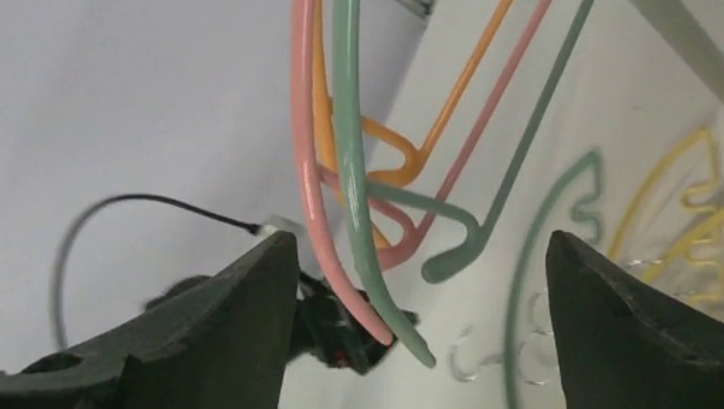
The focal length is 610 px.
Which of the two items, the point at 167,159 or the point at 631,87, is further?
the point at 167,159

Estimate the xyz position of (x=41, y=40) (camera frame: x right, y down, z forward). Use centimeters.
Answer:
(-39.8, -20.7, 79.8)

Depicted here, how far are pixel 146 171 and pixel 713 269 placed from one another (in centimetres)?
72.9

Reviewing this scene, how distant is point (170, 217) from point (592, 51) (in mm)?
627

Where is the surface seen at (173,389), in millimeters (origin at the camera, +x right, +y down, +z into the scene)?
(-23, 23, 79)

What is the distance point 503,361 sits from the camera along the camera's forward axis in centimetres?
63.9

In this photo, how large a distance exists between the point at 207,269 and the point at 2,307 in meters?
0.261

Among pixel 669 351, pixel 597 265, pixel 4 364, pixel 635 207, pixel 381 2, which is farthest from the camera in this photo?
pixel 381 2

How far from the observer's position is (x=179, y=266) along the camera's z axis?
94.5 cm

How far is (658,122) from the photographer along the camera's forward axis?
22.85 inches

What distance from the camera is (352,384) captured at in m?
0.827

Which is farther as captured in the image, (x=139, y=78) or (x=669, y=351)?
(x=139, y=78)

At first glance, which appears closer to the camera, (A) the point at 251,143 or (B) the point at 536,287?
(B) the point at 536,287

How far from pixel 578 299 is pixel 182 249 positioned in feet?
2.895

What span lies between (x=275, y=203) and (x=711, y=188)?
66.8 cm

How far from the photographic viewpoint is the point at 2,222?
82.0cm

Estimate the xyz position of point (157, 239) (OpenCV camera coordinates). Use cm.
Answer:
(-29.0, 5.0, 92.2)

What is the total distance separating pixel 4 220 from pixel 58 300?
129mm

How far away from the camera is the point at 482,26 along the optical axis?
0.871 m

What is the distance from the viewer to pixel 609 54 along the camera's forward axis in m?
0.659

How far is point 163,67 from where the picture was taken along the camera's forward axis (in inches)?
34.48

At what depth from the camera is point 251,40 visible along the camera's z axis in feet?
3.043

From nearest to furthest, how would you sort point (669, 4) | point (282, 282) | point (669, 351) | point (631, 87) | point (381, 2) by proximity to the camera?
point (669, 351) < point (282, 282) < point (669, 4) < point (631, 87) < point (381, 2)
